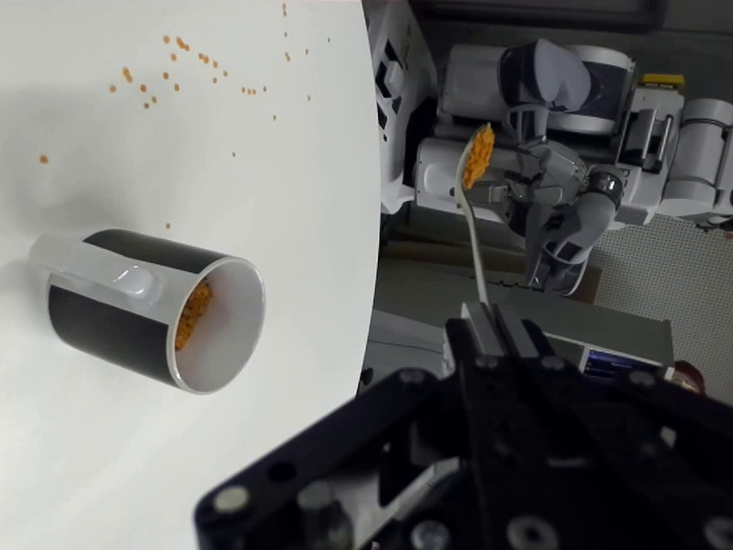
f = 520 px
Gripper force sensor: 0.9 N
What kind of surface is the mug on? It is on a smooth white tabletop.
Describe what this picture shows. A dark gripper holds a spoon carrying small orange bits, beside a mug lying on a white table with more bits scattered around, and grey and white robot arms are in the background.
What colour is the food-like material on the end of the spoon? Orange
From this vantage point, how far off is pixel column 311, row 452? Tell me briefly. Pixel column 311, row 452 appears at a camera distance of 9.6 cm.
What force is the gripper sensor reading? The gripper force sensor reads 0.9 N.
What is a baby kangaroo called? A joey
